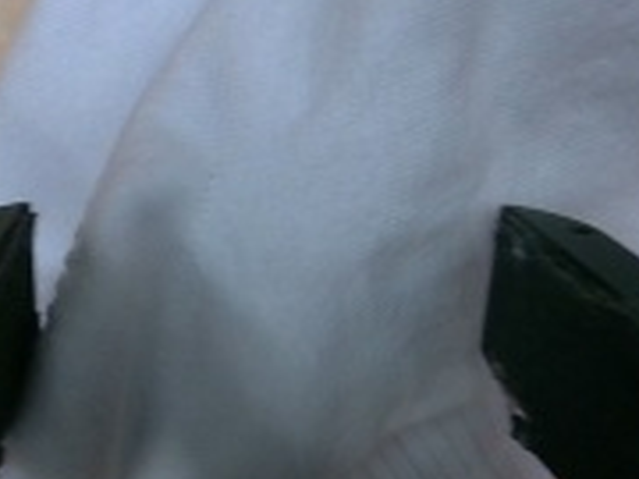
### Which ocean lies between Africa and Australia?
The Indian Ocean lies between Africa and Australia.

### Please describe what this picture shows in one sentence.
The picture shows a blurry close-up of a pale, whitish-grey cloth item with soft folds, with dark gripper fingers visible at the left and right edges.

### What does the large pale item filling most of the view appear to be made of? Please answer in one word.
Fabric

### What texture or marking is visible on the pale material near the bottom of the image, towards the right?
Ribbed parallel lines

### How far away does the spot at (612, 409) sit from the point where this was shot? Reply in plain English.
The distance from the camera to the spot at (612, 409) is 3.0 inches.

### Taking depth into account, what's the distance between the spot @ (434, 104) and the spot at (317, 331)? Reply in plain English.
The segment joining the spot @ (434, 104) and the spot at (317, 331) has a length of 1.2 inches.

